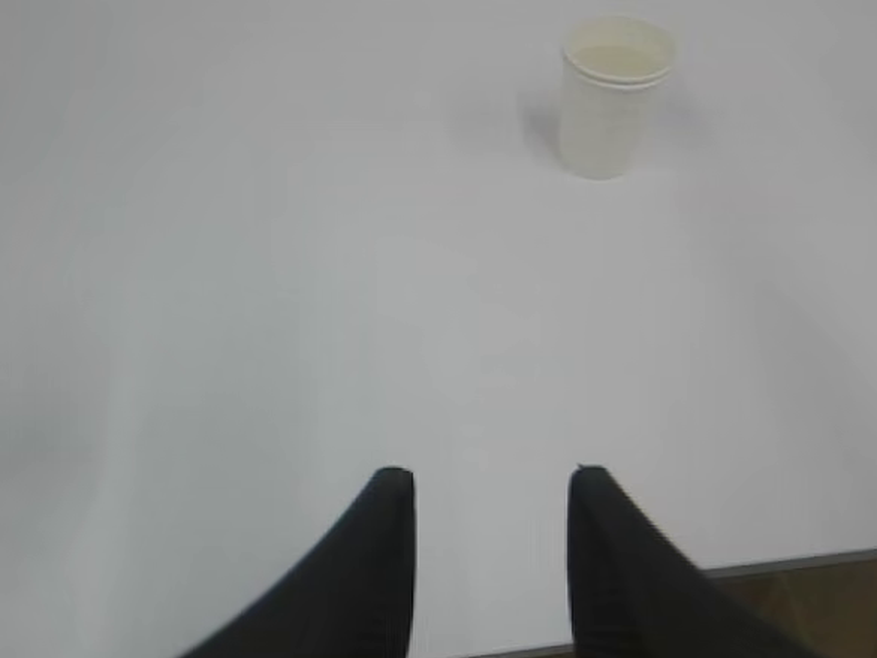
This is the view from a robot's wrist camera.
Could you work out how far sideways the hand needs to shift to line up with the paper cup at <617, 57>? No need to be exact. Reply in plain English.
The lateral offset of the paper cup at <617, 57> from the gripper fingertips is 9 cm to the right.

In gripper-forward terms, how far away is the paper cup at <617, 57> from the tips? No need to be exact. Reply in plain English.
The axial distance from the jaws to the paper cup at <617, 57> is 41 cm.

